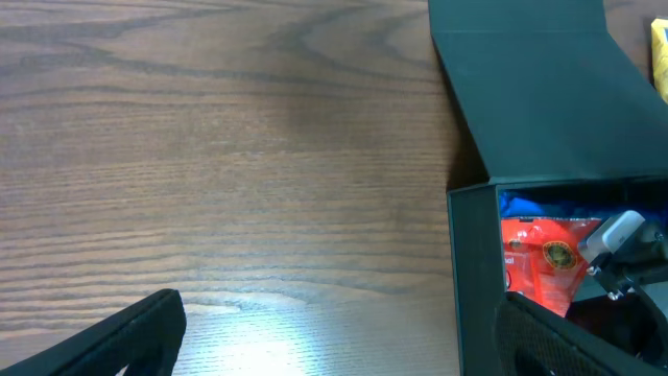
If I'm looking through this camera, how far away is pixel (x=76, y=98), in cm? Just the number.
30.9
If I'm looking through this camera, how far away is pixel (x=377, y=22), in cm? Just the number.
34.7
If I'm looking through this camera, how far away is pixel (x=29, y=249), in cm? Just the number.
29.3
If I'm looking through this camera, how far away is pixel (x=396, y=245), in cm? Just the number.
32.8
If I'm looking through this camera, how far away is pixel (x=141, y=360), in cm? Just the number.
8.0
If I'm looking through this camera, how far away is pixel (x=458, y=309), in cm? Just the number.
32.5
